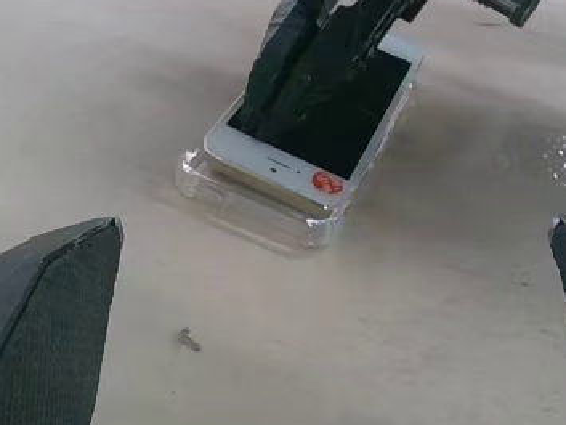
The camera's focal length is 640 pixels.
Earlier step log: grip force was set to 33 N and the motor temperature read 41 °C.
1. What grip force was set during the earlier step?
The grip force was set to 33 N.
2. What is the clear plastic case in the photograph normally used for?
Protecting a phone
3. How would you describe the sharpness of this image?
Slightly soft and grainy
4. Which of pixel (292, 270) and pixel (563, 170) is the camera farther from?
Pixel (563, 170), it's more distant.
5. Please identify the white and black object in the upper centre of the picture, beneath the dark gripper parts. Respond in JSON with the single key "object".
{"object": "smartphone"}
